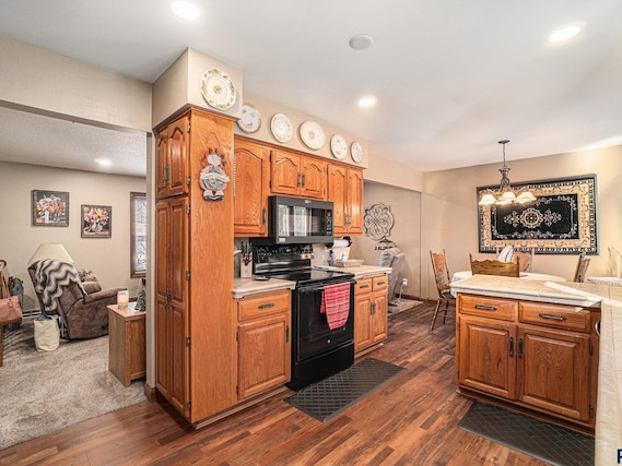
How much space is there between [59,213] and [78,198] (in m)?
0.38

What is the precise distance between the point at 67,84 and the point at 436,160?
4.89m

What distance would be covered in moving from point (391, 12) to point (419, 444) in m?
2.62

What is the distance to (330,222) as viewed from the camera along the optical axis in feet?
11.4

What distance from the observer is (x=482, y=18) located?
1.83m

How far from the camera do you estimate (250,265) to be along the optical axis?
10.2 feet

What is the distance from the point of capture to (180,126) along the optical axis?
90.2 inches

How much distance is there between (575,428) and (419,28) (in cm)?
281

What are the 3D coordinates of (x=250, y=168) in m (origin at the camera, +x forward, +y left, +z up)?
(2.87, 0.54, 0.58)

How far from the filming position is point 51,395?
8.80 feet

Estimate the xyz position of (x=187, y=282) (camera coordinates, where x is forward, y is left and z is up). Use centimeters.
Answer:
(220, 84, -34)

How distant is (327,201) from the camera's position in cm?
352

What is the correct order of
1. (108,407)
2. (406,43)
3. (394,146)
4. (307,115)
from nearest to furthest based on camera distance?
(406,43), (108,407), (307,115), (394,146)

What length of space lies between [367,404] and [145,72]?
10.1 ft

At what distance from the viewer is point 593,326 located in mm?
2042

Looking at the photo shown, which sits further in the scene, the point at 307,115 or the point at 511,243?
the point at 511,243

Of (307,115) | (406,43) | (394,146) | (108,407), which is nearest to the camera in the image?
(406,43)

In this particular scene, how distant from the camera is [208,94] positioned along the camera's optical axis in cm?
223

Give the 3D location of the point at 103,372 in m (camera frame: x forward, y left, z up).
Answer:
(3.13, 2.01, -1.35)

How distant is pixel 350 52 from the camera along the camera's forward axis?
7.22 feet

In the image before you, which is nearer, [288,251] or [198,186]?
[198,186]

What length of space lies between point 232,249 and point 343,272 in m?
1.39

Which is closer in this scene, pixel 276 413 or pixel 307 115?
pixel 276 413
